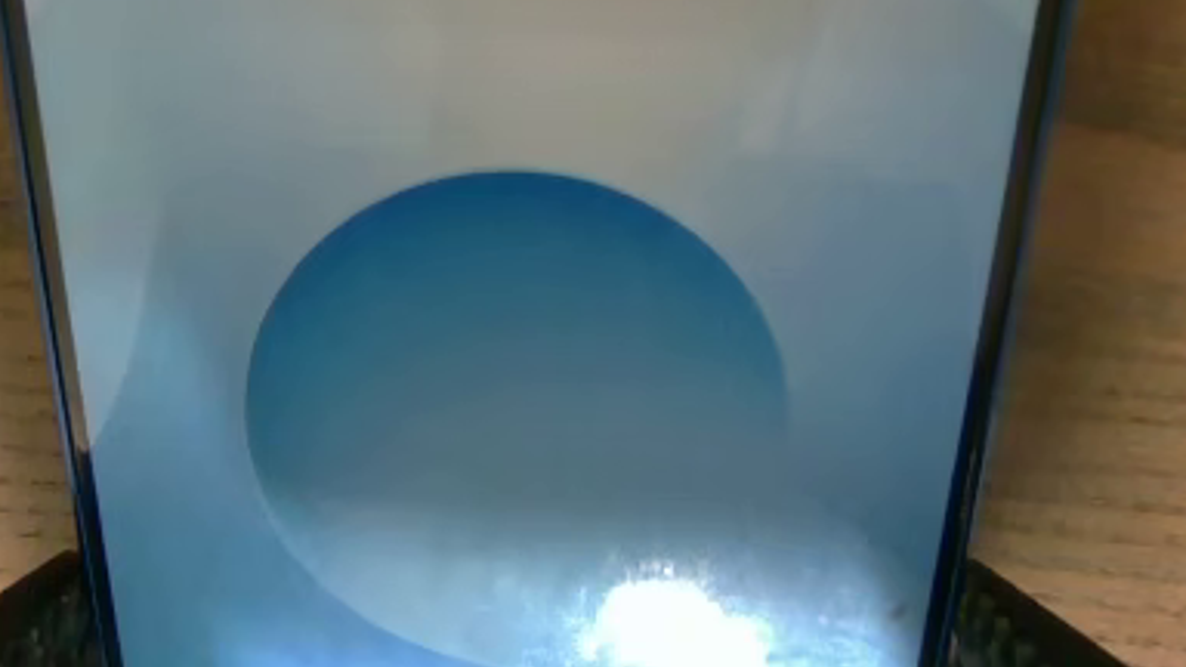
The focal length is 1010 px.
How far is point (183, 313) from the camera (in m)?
0.081
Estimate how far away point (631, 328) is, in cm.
8.1
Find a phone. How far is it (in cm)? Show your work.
Position in the image: (532, 54)
Edge pixels: (41, 284), (1011, 284)
Apparent size = 1011 - 41 = 970 px
Actual size: about 7.7 cm
Distance = focal length * actual size / apparent size = 1010 * 7.7 / 970 = 8.0 cm
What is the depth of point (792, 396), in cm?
8.3
